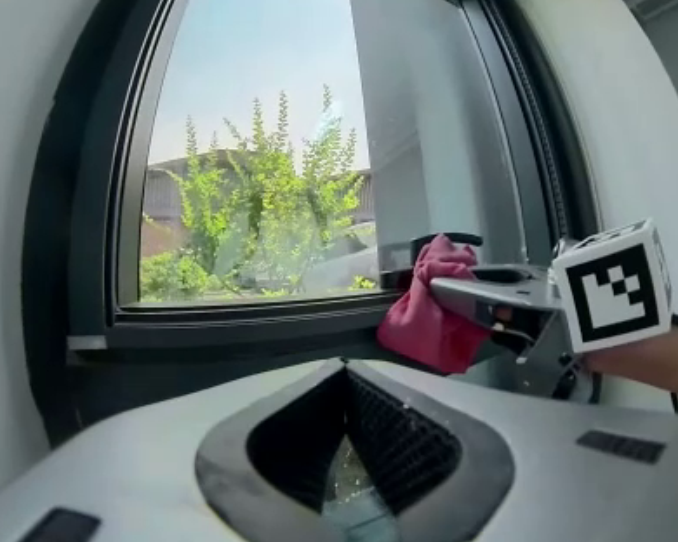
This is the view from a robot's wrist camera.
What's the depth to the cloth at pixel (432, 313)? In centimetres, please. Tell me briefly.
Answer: It's about 23.7cm away.
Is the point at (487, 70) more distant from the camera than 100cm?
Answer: no
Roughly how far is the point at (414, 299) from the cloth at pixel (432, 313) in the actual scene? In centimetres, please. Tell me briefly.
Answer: I get 2.1cm.
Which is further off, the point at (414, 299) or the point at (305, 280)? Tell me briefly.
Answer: The point at (305, 280) is deeper.
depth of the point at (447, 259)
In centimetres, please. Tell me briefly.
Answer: Roughly 26.8cm.
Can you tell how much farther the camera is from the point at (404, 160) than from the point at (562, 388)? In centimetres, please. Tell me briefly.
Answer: 25.9cm.
